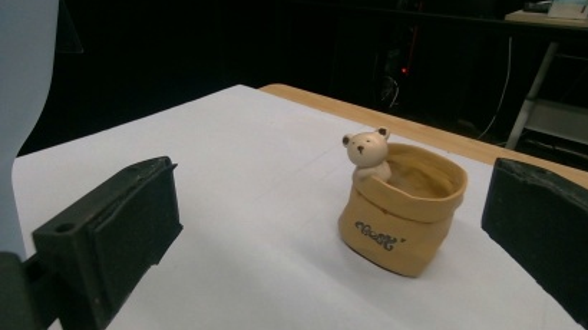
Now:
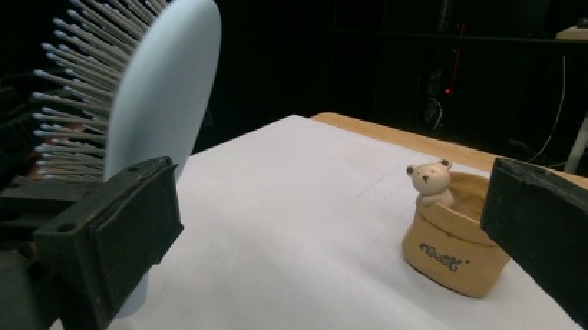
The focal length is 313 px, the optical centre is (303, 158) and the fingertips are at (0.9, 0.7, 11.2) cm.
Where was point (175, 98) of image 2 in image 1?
out of view
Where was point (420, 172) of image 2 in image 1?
[356, 142]
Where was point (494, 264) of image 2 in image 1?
[430, 242]
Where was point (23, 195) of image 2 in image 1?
out of view
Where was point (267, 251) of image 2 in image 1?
[191, 232]
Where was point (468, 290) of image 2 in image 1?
[403, 269]
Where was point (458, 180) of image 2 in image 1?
[398, 152]
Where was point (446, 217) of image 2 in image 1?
[382, 192]
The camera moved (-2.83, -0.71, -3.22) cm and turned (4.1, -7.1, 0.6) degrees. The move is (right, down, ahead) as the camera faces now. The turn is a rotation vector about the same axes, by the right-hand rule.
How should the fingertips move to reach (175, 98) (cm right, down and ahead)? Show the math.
In image 1: out of view, so can't triangulate
Depth ≈ 9.4 cm
Right of the camera = (x − centre x) × depth / focal length = (175 − 303) × 9.4 / 313 = -3.8 cm
Down from the camera = (y − centre y) × depth / focal length = (98 − 158) × 9.4 / 313 = -1.8 cm
From the fingertips = (right, down, depth) − fingertips = (-3.8, -1.8, 9.4) − (0.9, 0.7, 11.2) = (-4.7, -2.5, -1.8) cm
Would closing now pinch that exact spot? no
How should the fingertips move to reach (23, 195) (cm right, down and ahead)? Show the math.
In image 1: out of view, so can't triangulate
Depth ≈ 8.4 cm
Right of the camera = (x − centre x) × depth / focal length = (23 − 303) × 8.4 / 313 = -7.5 cm
Down from the camera = (y − centre y) × depth / focal length = (195 − 158) × 8.4 / 313 = 1.0 cm
From the fingertips = (right, down, depth) − fingertips = (-7.5, 1.0, 8.4) − (0.9, 0.7, 11.2) = (-8.4, 0.3, -2.8) cm
Would closing now pinch that exact spot? no
